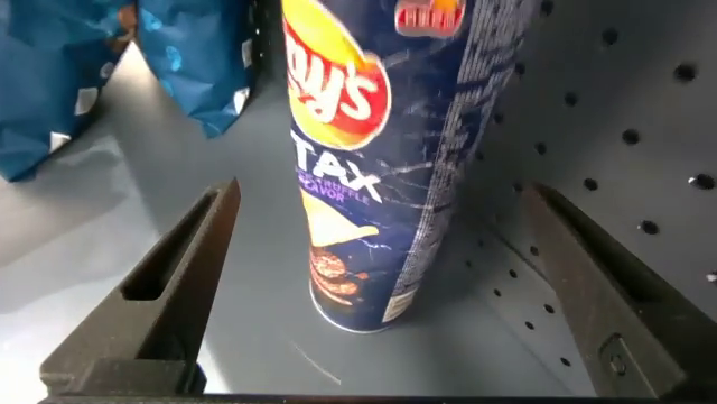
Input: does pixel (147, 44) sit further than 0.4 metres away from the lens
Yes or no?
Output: no
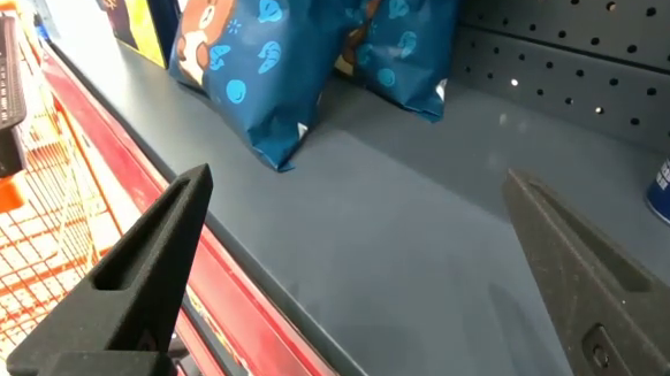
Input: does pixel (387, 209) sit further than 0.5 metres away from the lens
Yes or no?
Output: no
